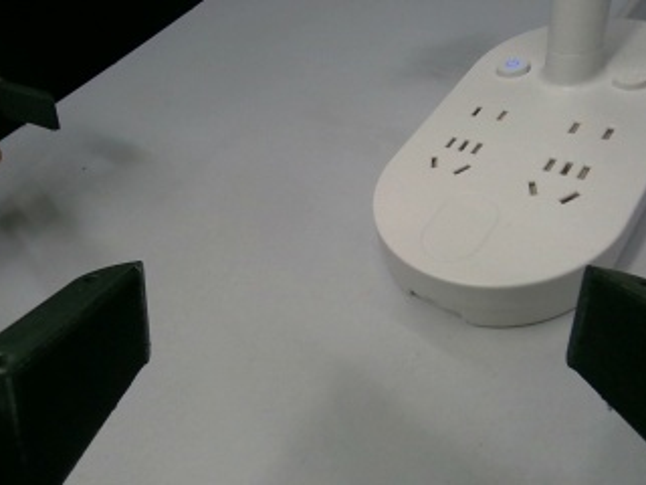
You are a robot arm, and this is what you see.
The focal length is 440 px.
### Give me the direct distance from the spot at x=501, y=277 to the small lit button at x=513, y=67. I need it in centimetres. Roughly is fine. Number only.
13

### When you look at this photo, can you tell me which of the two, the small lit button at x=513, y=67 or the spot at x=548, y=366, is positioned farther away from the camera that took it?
small lit button at x=513, y=67

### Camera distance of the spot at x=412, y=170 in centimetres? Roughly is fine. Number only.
20

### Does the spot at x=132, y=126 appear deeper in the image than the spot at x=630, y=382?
Yes

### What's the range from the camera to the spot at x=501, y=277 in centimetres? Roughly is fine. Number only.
15

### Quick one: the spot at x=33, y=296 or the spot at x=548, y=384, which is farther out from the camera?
spot at x=33, y=296

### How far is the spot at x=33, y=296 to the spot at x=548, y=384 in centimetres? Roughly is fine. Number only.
30

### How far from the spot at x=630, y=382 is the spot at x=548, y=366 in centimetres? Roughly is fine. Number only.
9

